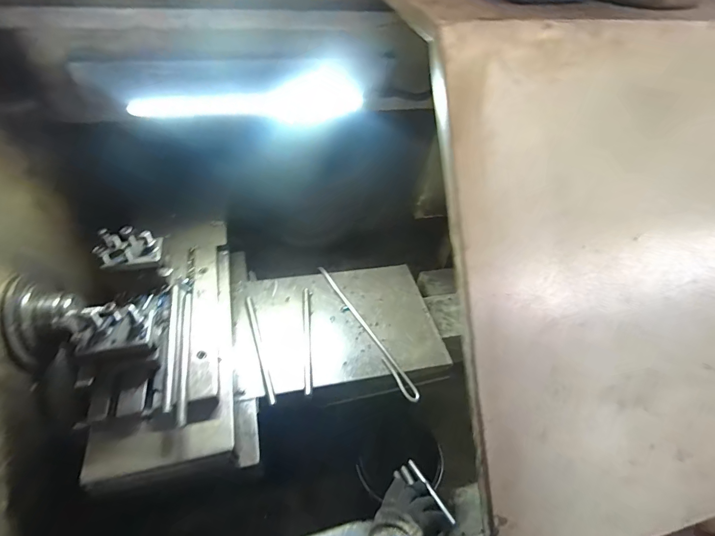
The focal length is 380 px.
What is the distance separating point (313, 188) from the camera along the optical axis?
3.903 ft

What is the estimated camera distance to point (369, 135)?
3.845 feet

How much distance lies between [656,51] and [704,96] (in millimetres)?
67

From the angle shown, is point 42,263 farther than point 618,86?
Yes

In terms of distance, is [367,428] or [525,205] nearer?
[525,205]

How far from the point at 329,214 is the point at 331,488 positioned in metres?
0.781

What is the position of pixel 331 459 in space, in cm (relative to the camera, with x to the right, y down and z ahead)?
(-5.5, 40.2, 80.4)

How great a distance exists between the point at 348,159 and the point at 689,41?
0.905 m

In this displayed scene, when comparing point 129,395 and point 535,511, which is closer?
point 535,511

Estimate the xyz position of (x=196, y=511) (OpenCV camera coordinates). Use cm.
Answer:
(-29.7, 45.2, 71.1)

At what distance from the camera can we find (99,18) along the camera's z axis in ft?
1.668

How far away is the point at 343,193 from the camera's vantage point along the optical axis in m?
1.238

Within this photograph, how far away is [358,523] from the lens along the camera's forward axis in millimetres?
772

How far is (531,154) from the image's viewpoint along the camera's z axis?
33.9 centimetres

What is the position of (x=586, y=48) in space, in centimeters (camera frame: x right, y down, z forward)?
(20.6, -19.8, 34.5)

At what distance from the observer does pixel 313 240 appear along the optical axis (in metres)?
1.259

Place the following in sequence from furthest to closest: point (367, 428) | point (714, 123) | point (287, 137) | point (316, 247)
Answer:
point (316, 247)
point (287, 137)
point (367, 428)
point (714, 123)

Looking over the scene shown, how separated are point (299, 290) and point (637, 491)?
66.8 cm

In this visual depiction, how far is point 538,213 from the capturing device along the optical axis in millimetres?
343

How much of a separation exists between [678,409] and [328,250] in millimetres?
1020

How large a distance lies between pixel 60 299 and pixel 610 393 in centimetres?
75.1

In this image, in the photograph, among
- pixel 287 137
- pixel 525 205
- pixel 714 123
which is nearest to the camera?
pixel 525 205

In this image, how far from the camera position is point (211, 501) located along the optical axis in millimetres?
726
